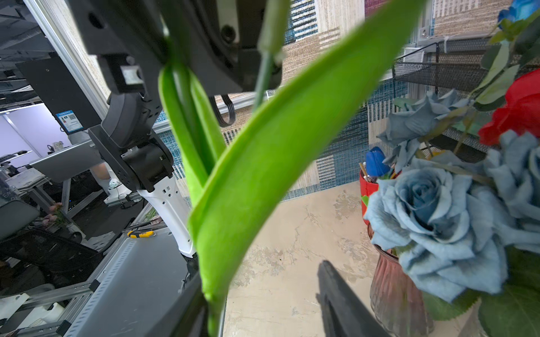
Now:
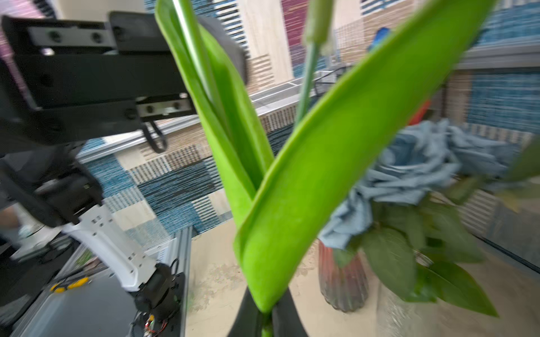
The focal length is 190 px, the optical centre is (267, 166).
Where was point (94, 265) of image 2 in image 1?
[158, 222]
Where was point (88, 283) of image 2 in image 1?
[153, 236]
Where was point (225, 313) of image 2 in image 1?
[264, 297]
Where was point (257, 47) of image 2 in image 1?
[326, 19]
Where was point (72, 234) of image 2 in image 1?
[147, 198]
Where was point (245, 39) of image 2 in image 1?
[314, 10]
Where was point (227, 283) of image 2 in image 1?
[268, 268]
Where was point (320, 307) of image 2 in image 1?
hidden
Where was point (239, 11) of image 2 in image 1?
out of view
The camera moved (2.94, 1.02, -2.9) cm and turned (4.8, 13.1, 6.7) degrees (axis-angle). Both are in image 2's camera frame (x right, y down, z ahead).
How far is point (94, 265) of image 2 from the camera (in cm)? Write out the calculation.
In image 1: (158, 222)
Lens distortion: small, but non-square pixels can throw off triangulation
Depth ≈ 75.9 cm
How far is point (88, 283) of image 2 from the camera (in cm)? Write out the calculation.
In image 1: (153, 236)
Lens distortion: small, but non-square pixels can throw off triangulation
Depth ≈ 69.7 cm
